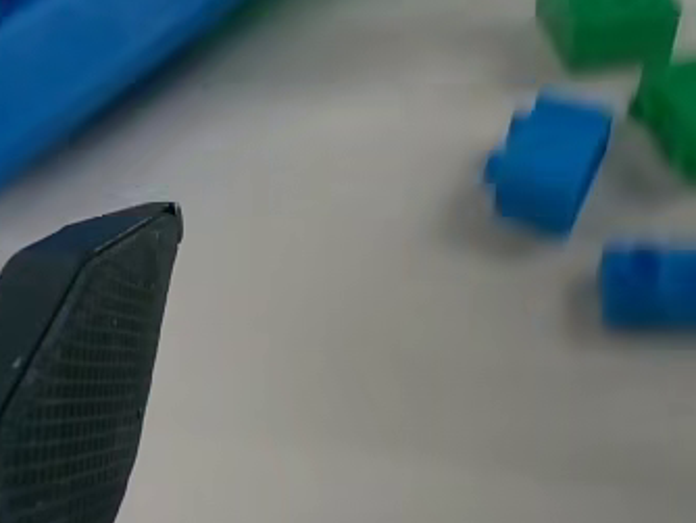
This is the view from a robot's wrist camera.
Operator: Of the spot at (13,392) and the spot at (382,238), which one is farther from the camera?
Robot: The spot at (382,238)
Operator: Of the spot at (626,334) and the spot at (46,134), which one is farther from the camera?
Robot: The spot at (46,134)
Operator: Estimate the camera's range to the spot at (86,155). Answer in centimetres. Roughly is fine. Spell it out.
Robot: Twenty-three centimetres
Operator: At what distance from the camera does the spot at (71,169) appear (centimetres)? Roughly is fine. Spell it out.
Robot: Twenty-three centimetres
Operator: the depth at the spot at (411,180) (centimetres)? Roughly is fine. Spell it out.
Robot: Twenty-one centimetres
Operator: Work out how far the spot at (71,169) is from the spot at (626,334). Answer in centimetres. Roughly is fine. Spell it out.
Robot: Fifteen centimetres
